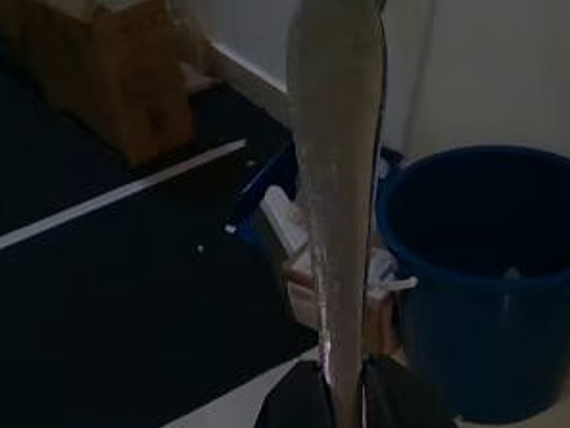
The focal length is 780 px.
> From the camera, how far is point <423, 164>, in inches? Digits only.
39.7
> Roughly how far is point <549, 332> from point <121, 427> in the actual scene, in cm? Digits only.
56.2
